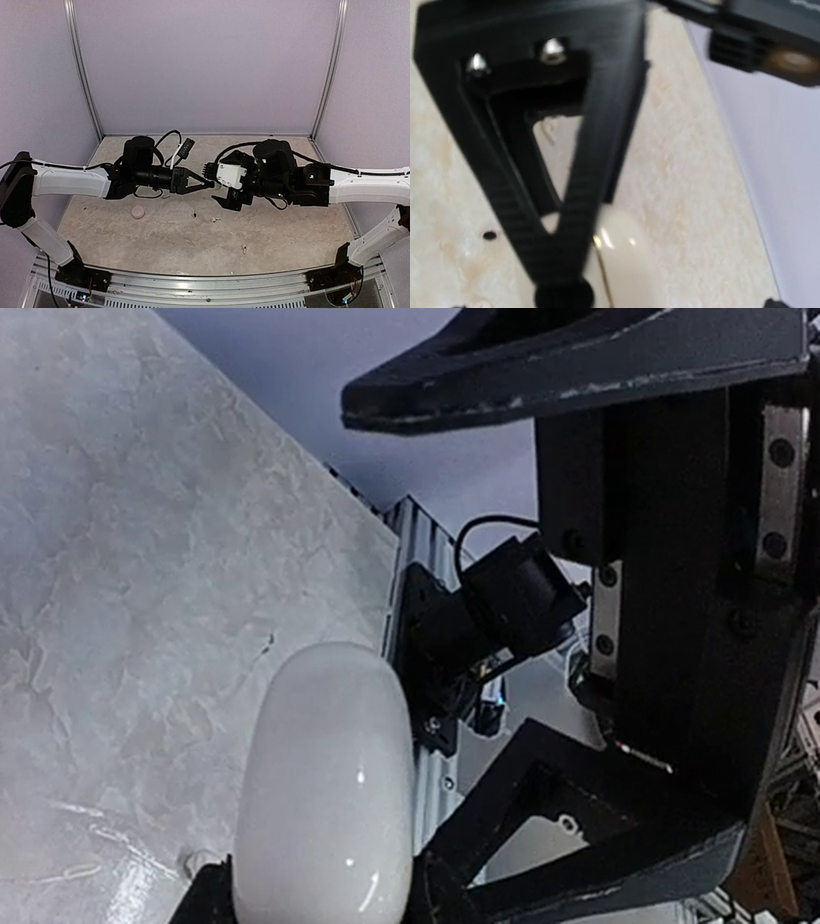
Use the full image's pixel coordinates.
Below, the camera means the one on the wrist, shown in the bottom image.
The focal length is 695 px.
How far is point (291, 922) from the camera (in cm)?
6.9
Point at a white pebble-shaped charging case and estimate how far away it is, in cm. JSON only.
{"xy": [320, 813], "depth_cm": 7.4}
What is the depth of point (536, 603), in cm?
50.3
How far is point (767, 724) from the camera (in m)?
0.12
